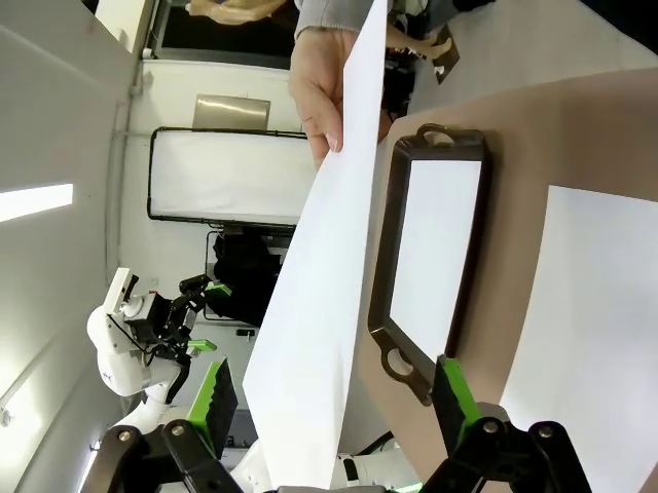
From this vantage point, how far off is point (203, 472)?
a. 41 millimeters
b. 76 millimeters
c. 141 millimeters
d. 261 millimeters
b
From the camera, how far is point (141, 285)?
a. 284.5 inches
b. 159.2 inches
b
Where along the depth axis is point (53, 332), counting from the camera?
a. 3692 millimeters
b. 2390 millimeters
b
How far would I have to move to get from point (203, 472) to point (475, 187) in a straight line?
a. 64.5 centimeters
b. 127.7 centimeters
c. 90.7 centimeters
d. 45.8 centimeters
d
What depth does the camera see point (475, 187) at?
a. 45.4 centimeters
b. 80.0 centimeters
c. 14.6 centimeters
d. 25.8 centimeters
a
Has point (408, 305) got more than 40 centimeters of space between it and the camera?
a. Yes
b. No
a
